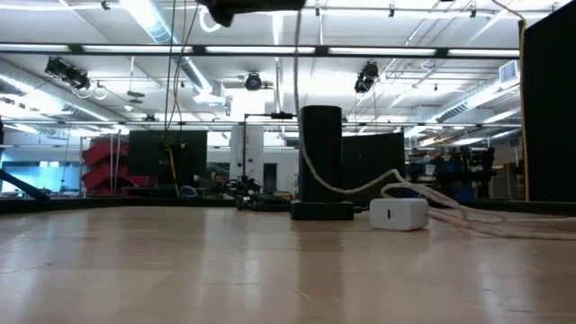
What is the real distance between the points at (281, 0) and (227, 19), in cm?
9.4
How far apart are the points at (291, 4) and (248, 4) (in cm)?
3.9
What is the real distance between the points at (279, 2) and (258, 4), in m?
0.020
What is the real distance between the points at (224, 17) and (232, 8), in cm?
5.2
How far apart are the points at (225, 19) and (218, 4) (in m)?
0.027
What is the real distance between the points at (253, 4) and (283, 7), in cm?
3.0
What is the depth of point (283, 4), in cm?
26.9
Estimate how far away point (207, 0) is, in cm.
32.0
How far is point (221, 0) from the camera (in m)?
0.261
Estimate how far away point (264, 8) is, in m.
0.281
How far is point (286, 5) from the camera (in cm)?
27.5
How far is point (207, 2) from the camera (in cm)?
32.0
